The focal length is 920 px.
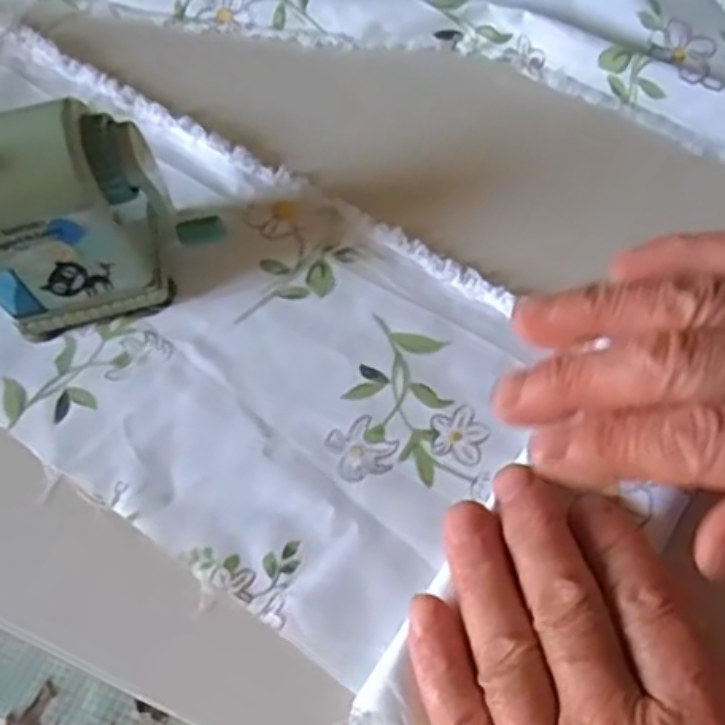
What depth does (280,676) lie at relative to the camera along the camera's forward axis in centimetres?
28.1

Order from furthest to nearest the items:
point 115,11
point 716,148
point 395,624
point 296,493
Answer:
point 115,11
point 716,148
point 296,493
point 395,624

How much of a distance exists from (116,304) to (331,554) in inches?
5.38

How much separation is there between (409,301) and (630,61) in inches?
5.51

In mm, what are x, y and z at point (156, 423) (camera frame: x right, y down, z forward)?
(-73, 23, 344)

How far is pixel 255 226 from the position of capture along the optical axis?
0.39 m

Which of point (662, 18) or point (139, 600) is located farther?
point (662, 18)

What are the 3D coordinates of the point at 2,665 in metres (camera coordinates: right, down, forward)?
(-0.116, 0.100, 0.315)

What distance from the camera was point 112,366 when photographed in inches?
14.22

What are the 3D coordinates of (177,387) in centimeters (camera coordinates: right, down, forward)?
(-6.6, 1.0, 35.0)

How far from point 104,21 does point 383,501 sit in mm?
312

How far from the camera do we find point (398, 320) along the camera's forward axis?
0.35 metres

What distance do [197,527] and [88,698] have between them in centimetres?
6.3

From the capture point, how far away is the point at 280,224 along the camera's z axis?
0.38m

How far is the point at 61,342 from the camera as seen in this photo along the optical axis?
0.37m

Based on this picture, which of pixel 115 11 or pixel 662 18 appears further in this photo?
pixel 115 11

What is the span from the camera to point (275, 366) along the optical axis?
1.134 feet

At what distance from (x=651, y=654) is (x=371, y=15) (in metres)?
0.32

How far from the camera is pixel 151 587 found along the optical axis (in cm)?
30.6

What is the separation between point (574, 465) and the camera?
0.25 metres

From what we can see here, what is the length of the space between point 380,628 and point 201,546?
6.8cm

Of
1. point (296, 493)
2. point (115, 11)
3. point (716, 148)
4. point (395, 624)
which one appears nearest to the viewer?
point (395, 624)
